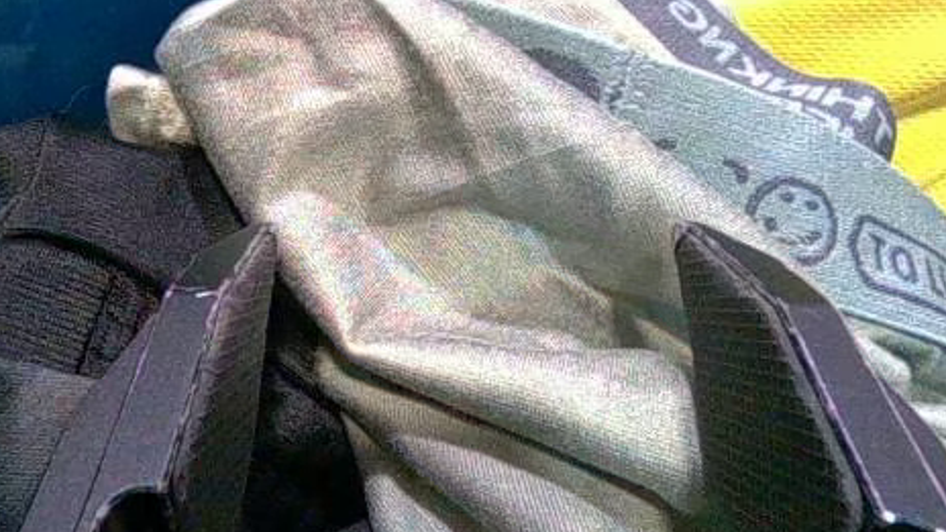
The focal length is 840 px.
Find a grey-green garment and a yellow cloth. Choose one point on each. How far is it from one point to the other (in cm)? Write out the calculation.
Grey-green garment: pixel (471, 217), depth ≈ 12.4 cm
Yellow cloth: pixel (902, 7), depth ≈ 17.1 cm
Difference in the image plane ≈ 10.1 cm
Depth difference = 17.1 − 12.4 = 4.7 cm
Total distance = √(difference in the image plane² + depth difference²) = √(10.1² + 4.7²) = 11.1 cm
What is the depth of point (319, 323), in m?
0.12
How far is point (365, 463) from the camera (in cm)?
11.2
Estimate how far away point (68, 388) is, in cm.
10.3
